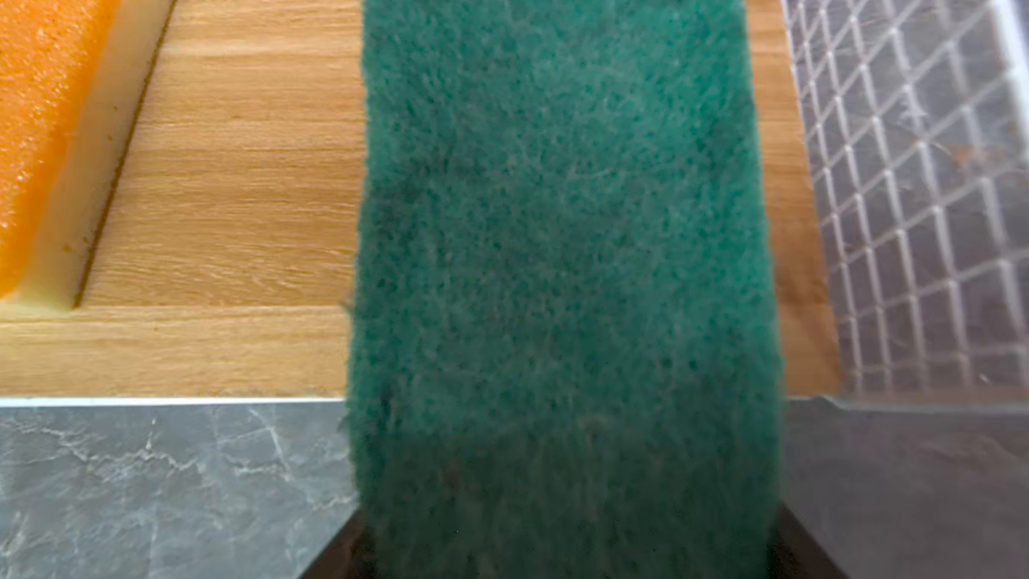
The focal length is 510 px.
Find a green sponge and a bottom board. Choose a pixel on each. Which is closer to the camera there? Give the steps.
Green sponge: pixel (564, 346), depth ≈ 7.9 cm
Bottom board: pixel (222, 277), depth ≈ 14.3 cm
Depths: 7.9 < 14.3
Closer: green sponge
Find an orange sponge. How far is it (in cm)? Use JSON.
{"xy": [6, 35], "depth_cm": 14.5}
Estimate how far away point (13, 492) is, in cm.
14.0
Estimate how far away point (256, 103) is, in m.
0.161
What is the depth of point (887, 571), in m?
0.132
